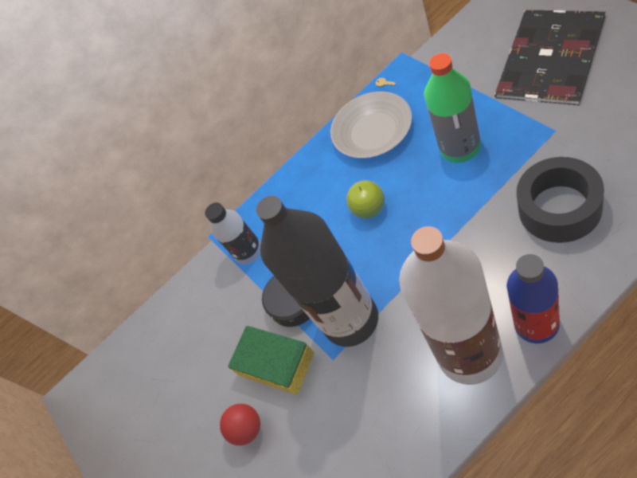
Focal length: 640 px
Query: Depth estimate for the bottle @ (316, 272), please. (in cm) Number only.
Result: 74.0
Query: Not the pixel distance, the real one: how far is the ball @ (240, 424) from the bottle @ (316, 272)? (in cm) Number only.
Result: 26.2
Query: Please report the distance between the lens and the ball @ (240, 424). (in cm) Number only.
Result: 85.8
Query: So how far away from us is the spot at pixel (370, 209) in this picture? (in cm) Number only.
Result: 98.2
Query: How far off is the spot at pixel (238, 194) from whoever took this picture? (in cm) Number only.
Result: 157.1
